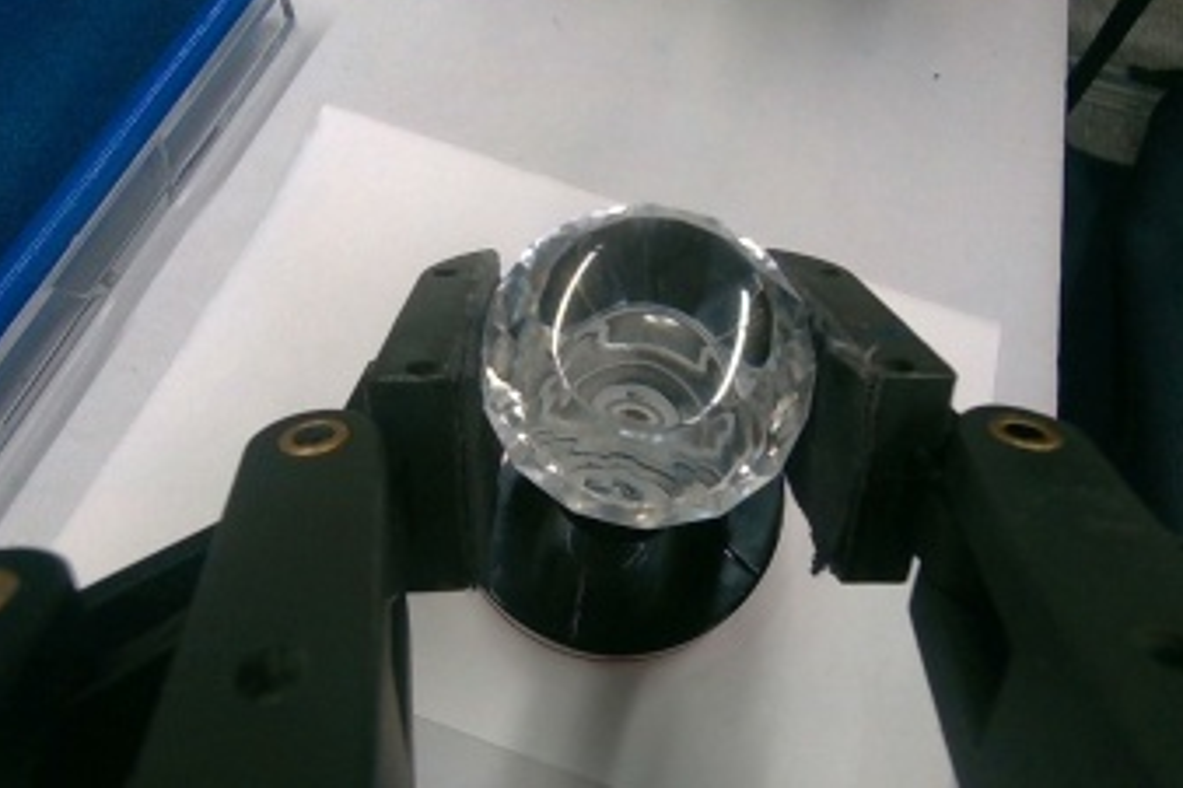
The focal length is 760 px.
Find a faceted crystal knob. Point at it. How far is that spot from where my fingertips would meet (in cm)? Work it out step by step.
Where the fingertips would meet: pixel (625, 335), depth ≈ 10.8 cm
Faceted crystal knob: pixel (645, 330), depth ≈ 9.3 cm
Ahead = object depth − fingertip depth = 9.3 − 10.8 = -1.5 cm
Right of the fingertips ≈ 0.2 cm
Down from the fingertips ≈ 0.0 cm
Straight-line distance = √(ahead² + right² + down²) = √((-1.5)² + 0.2² + 0.0²) = 1.5 cm
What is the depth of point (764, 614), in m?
0.129
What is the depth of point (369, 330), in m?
0.145
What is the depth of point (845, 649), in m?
0.127
